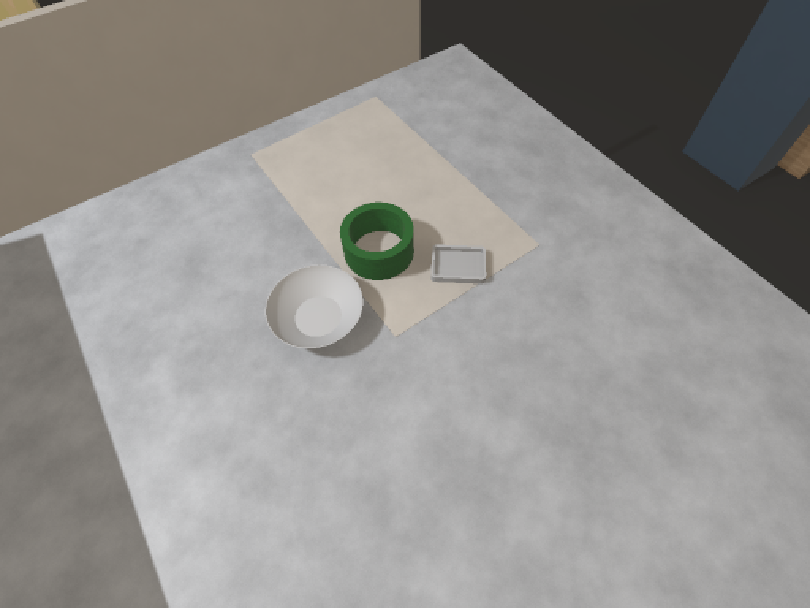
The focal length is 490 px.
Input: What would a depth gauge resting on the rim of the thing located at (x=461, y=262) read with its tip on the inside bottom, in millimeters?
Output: Roughly 8 millimetres
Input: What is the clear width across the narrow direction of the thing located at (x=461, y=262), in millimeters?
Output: Roughly 48 millimetres
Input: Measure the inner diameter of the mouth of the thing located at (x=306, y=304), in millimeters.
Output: Roughly 122 millimetres
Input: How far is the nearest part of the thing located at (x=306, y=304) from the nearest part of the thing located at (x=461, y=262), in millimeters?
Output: Roughly 101 millimetres
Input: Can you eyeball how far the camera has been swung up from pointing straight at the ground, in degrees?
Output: Roughly 32°
